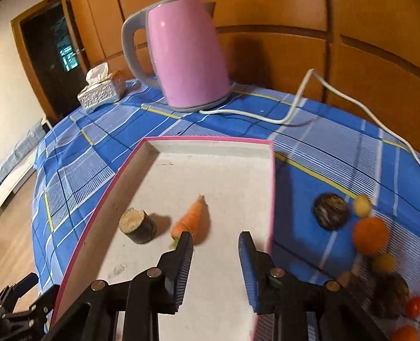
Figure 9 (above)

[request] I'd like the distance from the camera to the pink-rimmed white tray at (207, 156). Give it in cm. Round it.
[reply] 26 cm
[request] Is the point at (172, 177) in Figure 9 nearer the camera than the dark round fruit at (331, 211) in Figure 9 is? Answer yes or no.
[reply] No
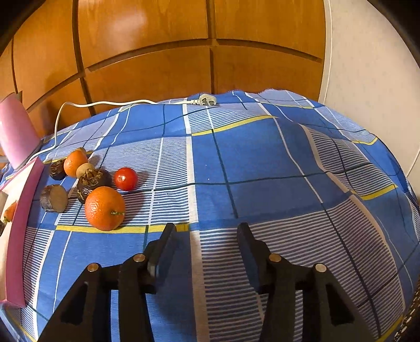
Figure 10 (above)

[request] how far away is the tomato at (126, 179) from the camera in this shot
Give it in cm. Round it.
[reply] 15 cm
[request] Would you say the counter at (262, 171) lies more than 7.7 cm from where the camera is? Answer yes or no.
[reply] Yes
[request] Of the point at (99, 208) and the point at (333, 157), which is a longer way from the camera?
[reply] The point at (333, 157)
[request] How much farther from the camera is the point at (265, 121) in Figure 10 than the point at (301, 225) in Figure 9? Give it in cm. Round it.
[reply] 4 cm
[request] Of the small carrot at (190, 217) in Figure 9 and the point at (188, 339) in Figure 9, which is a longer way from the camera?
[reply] The small carrot at (190, 217) in Figure 9
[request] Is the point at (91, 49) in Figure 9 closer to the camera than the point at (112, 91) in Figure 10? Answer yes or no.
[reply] No
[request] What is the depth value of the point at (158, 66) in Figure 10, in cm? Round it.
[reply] 34 cm
